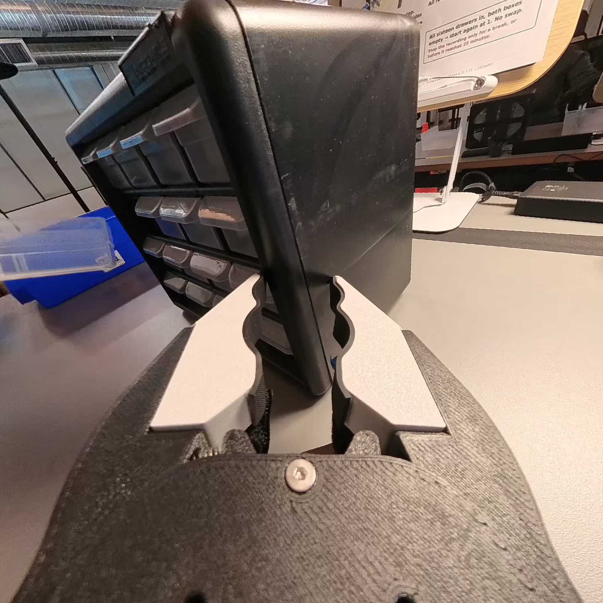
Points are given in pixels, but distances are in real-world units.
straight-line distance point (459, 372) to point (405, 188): 148 mm
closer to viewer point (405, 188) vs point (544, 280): point (405, 188)
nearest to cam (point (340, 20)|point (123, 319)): point (340, 20)
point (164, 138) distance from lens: 143 mm
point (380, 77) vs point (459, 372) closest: point (380, 77)
